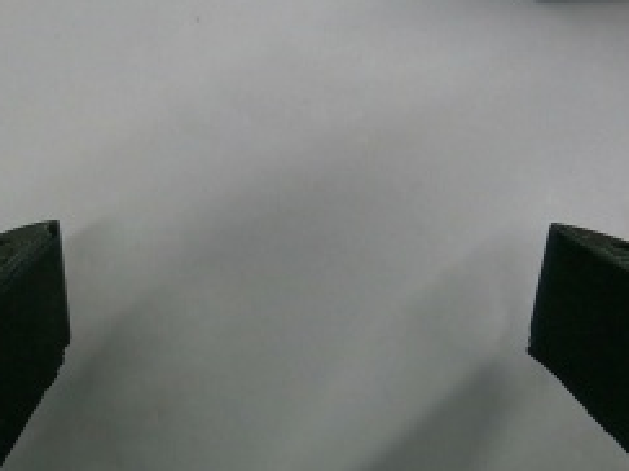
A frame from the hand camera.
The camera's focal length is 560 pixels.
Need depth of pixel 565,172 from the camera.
Around 135 millimetres
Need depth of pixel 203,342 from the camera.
Around 112 millimetres
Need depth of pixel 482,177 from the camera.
Around 132 millimetres
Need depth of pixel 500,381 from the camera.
Around 116 millimetres
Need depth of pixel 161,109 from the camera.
Around 130 millimetres
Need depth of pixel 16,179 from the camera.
Around 120 millimetres
